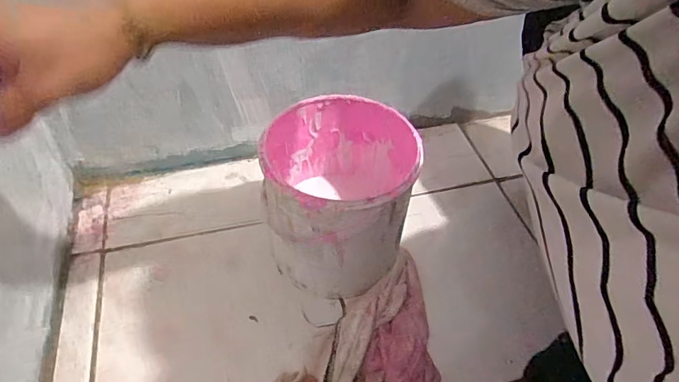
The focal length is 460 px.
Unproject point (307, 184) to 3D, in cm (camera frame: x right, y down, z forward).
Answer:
(-4.5, -0.9, 65.2)

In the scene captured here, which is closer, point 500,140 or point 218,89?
point 218,89

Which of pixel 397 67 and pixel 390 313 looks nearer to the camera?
pixel 390 313

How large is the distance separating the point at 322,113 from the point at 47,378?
431 mm

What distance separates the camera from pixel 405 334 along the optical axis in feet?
1.771

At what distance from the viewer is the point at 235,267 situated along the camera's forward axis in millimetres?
620

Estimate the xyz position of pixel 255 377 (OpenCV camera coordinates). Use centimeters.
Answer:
(-9.5, 21.1, 52.4)

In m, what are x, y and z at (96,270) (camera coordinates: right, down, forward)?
(-0.313, 0.103, 0.596)

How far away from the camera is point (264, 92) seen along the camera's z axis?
671 millimetres

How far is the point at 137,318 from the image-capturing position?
0.568m

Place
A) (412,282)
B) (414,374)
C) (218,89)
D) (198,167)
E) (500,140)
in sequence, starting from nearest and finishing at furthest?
(414,374), (412,282), (218,89), (198,167), (500,140)

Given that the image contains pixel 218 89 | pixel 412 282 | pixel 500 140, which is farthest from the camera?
pixel 500 140

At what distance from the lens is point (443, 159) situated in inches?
30.46

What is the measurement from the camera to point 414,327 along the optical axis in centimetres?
54.8

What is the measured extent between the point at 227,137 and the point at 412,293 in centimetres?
36.0

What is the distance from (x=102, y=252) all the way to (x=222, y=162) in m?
0.216

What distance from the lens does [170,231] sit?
644 mm

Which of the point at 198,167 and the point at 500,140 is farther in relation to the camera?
the point at 500,140

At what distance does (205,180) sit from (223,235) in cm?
11.2

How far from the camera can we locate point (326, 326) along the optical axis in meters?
0.554

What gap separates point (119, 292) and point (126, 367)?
9.8 centimetres

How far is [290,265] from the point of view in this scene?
59.1 cm

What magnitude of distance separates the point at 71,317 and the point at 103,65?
0.406 meters
